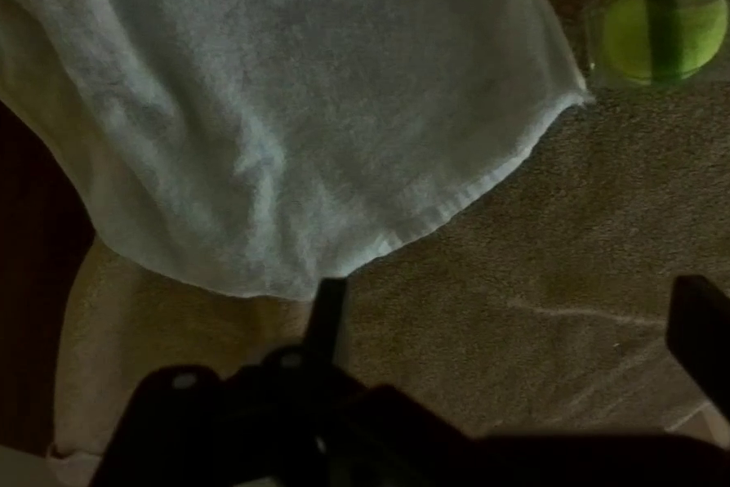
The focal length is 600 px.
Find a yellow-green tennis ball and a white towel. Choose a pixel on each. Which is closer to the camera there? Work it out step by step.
Yellow-green tennis ball: at (666, 15), depth ≈ 30.2 cm
White towel: at (285, 79), depth ≈ 37.0 cm
Depths: 30.2 < 37.0
Closer to the camera: yellow-green tennis ball
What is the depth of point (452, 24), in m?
0.356
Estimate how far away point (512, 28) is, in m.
0.348
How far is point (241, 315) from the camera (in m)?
0.503
